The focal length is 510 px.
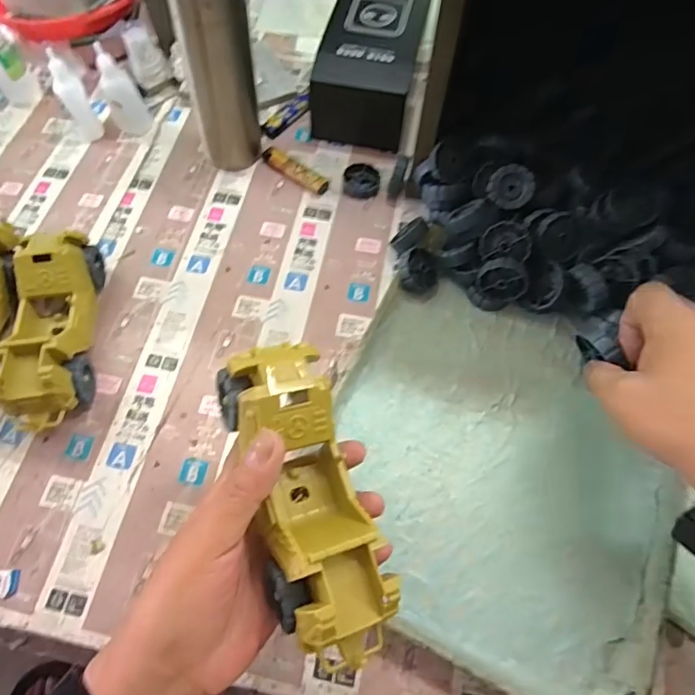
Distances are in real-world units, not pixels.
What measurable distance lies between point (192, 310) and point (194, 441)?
0.409 feet

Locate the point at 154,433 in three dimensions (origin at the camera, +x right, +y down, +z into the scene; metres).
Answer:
(-0.157, 0.069, 0.405)

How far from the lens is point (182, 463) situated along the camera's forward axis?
39.3 cm

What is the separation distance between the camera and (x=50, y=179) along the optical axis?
535 mm

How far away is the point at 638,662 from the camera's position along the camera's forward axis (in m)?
0.329

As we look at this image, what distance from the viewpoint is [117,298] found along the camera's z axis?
461mm

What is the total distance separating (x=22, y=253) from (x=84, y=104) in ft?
0.729

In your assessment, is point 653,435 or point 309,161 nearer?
point 653,435

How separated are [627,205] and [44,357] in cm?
47.3

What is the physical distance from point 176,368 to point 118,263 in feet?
0.427

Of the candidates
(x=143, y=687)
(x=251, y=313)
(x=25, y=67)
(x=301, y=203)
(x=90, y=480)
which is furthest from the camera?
(x=25, y=67)

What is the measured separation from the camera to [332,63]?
50.4 centimetres

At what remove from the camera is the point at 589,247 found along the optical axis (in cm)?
43.6

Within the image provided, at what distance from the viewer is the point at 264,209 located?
516mm

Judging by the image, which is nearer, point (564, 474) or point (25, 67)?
point (564, 474)

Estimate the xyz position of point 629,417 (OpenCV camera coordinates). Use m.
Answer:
(0.165, 0.042, 0.309)

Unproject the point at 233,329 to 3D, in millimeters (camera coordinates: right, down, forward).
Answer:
(-102, -16, 452)

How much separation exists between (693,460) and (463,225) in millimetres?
246

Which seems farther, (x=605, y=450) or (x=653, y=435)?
(x=605, y=450)

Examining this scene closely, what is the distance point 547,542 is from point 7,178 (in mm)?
626

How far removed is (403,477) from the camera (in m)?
0.388

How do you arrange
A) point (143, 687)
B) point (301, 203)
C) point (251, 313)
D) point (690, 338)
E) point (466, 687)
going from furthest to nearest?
point (301, 203)
point (251, 313)
point (466, 687)
point (690, 338)
point (143, 687)

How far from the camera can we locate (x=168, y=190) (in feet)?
1.714
